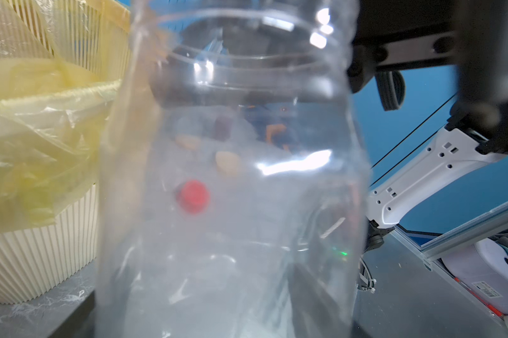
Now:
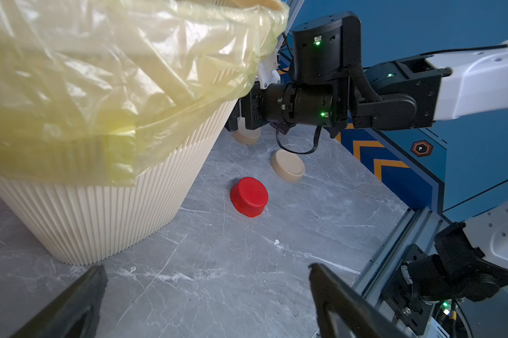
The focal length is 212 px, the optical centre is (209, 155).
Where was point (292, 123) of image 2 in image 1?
moved
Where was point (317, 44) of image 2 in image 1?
moved
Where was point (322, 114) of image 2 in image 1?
moved
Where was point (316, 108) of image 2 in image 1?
moved
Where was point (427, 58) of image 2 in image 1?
moved
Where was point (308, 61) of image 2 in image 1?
moved
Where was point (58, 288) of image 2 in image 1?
[0, 330]
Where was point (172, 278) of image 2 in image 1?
hidden
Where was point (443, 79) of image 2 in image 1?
moved
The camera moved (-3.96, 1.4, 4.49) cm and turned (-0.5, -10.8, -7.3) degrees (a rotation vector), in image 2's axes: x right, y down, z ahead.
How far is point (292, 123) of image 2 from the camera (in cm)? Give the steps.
Match in image 1: it moved, so can't triangulate
Estimated depth ≈ 33.0 cm
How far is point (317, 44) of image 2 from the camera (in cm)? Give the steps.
Match in image 1: it moved, so can't triangulate
Estimated depth ≈ 23.9 cm
